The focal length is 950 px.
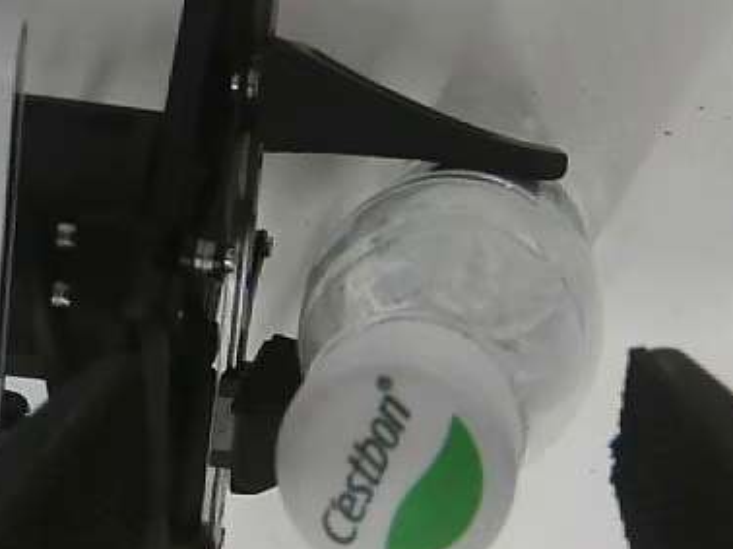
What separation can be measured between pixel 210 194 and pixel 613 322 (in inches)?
5.43

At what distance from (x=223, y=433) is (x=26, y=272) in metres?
0.064

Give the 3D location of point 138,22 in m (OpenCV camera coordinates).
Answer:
(-0.071, -0.079, 0.298)

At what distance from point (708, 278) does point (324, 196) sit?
118mm

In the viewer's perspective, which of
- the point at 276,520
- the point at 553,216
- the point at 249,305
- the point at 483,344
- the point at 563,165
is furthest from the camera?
the point at 276,520

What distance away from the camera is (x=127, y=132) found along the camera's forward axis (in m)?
0.202

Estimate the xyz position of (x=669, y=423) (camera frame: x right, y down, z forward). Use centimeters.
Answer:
(3.2, 1.6, 10.1)

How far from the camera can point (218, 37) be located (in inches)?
8.26

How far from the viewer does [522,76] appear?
0.910 feet

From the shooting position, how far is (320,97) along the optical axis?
0.204 m

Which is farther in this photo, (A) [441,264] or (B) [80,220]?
(B) [80,220]

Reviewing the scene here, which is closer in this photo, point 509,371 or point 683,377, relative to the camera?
point 683,377

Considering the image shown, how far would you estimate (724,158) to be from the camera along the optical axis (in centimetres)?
27.0

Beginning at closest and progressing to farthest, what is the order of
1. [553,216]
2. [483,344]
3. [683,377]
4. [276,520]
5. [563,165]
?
[683,377]
[483,344]
[553,216]
[563,165]
[276,520]

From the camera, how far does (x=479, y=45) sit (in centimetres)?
27.8

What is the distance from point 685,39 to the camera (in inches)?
10.44

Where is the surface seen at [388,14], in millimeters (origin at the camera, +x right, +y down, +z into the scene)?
(7, -78, 282)

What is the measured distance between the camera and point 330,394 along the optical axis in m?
0.121

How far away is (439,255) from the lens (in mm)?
161

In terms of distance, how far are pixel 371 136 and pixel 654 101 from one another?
4.18 inches

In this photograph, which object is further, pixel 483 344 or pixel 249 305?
pixel 249 305

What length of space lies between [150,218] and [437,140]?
0.209 feet

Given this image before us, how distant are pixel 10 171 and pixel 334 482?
70 mm
